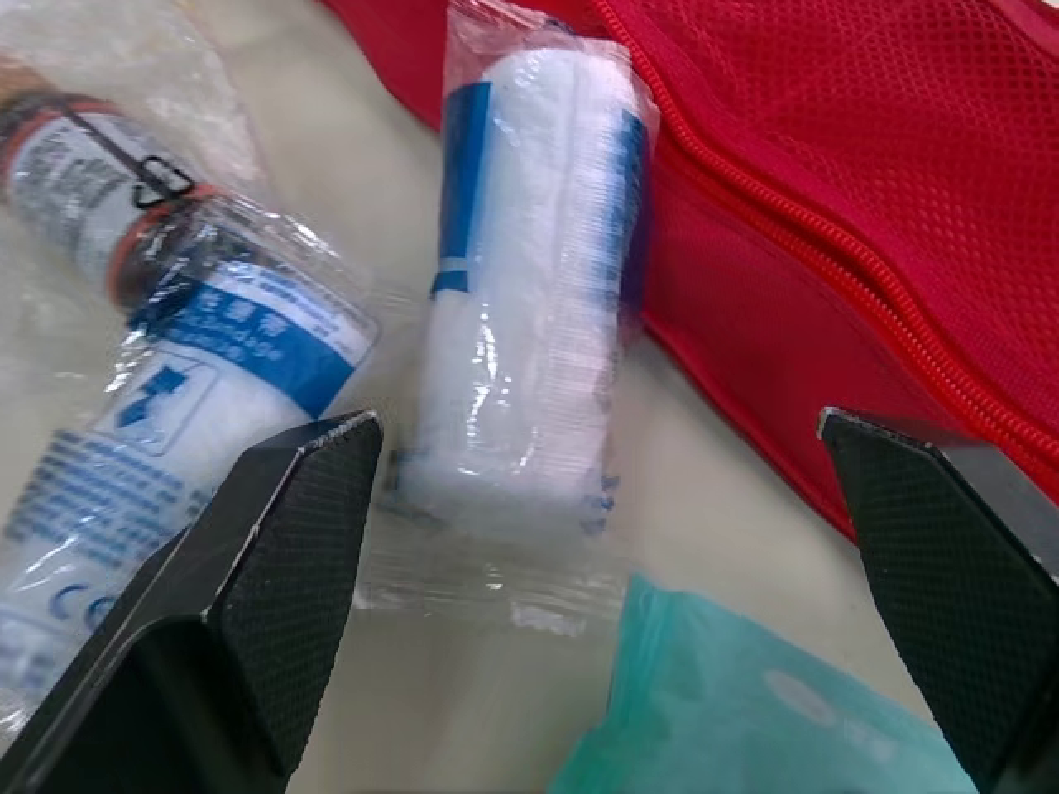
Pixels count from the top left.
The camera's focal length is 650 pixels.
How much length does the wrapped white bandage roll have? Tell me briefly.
Roughly 0.088m.

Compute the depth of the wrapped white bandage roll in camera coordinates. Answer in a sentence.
The depth is 0.110m.

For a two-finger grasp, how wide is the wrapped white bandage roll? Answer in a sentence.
I'd put it at 0.031m.

